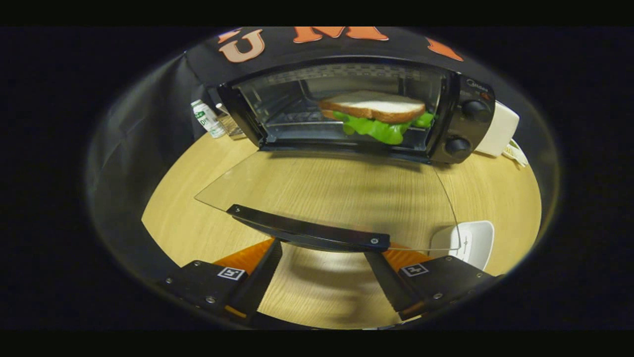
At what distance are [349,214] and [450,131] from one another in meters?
0.18

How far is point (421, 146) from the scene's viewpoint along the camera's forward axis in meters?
0.20

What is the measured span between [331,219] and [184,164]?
61.0cm

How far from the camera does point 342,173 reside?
252 mm

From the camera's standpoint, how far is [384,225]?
184 millimetres

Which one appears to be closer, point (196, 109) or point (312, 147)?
point (312, 147)

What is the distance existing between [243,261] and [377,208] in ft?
0.56

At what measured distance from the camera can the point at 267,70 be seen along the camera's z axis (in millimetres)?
161

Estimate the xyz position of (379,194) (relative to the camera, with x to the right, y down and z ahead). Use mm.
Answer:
(80, 14, 215)

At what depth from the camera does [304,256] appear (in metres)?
0.18

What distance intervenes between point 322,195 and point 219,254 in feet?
0.66

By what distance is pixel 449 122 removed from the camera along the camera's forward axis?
0.13 meters

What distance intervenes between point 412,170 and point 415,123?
0.306 feet

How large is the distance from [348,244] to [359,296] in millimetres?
105

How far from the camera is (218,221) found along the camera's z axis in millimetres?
246

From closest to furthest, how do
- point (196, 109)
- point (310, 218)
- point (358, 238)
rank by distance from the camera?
point (358, 238)
point (310, 218)
point (196, 109)

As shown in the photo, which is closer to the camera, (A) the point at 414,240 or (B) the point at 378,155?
(A) the point at 414,240

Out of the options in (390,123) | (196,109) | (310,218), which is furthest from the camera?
(196,109)

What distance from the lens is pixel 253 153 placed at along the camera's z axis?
13.62 inches

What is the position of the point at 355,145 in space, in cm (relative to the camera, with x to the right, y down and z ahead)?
(5.4, -7.2, 24.2)

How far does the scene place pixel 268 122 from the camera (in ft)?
0.93

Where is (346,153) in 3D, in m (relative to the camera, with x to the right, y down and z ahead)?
(0.040, -0.057, 0.249)
